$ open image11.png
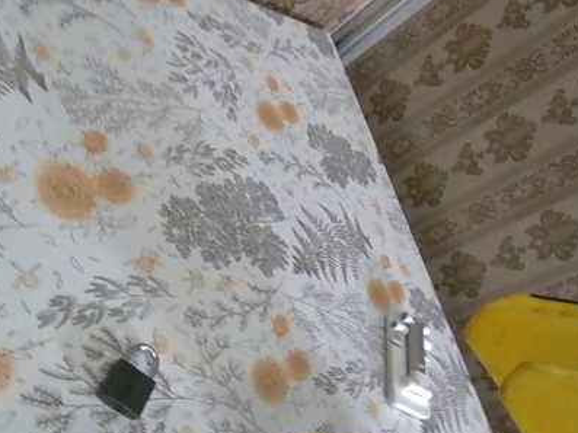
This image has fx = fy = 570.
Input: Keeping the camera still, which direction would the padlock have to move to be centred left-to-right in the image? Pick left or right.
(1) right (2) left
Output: (1) right
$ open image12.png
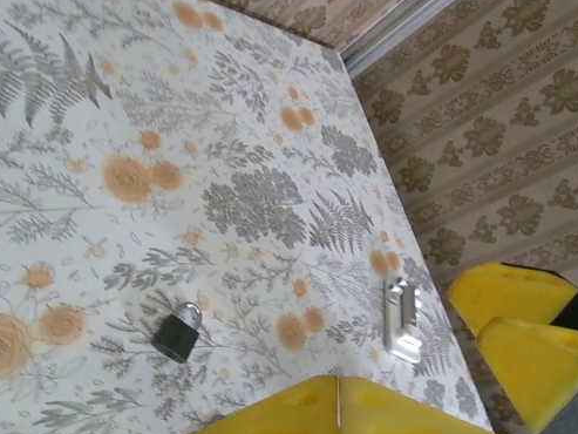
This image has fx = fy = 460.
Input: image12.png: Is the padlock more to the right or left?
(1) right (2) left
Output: (2) left
